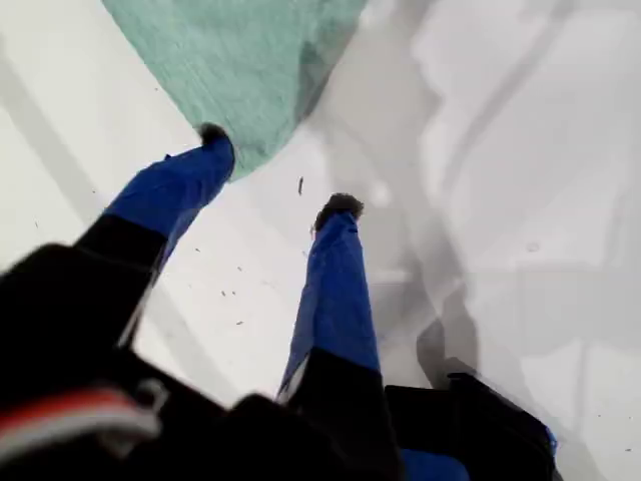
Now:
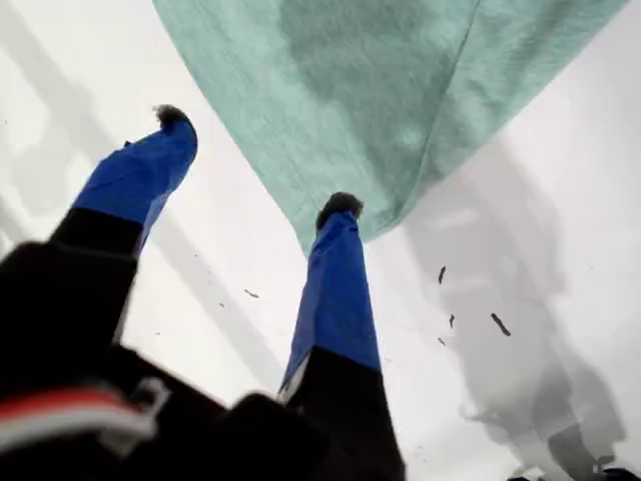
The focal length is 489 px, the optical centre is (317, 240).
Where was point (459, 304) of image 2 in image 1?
[317, 208]
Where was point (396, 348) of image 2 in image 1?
[269, 264]
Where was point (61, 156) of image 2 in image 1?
out of view
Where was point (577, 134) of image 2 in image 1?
[388, 31]
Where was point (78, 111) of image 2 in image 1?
out of view
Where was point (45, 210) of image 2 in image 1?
out of view
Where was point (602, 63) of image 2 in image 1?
out of view
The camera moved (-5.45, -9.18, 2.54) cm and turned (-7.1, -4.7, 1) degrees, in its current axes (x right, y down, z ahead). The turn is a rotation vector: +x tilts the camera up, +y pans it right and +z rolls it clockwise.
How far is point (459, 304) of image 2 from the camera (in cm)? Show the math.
In image 1: (317, 208)
Lens distortion: small
With the camera's turn undone = (317, 208) rotated by (7.1, 4.7, -1) degrees = (356, 146)
Disparity in y = 146 - 304 = -158 px
Pixels from centre = 146 - 240 = -94 px
Depth = (focal length * move down - pixels from centre * move ahead) / disparity = (489 * (-9.18) - (-94) * 2.54) / (-158) = (-4489.02 - (-238.76)) / (-158) = -4250.26 / (-158) = 26.9 cm
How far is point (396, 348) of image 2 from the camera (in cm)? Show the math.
In image 1: (269, 264)
Lens distortion: small
With the camera's turn undone = (269, 264) rotated by (7.1, 4.7, -1) degrees = (309, 204)
Disparity in y = 204 - 348 = -144 px
Pixels from centre = 204 - 240 = -36 px
Depth = (focal length * move down - pixels from centre * move ahead) / disparity = (489 * (-9.18) - (-36) * 2.54) / (-144) = (-4489.02 - (-91.44)) / (-144) = -4397.58 / (-144) = 30.5 cm
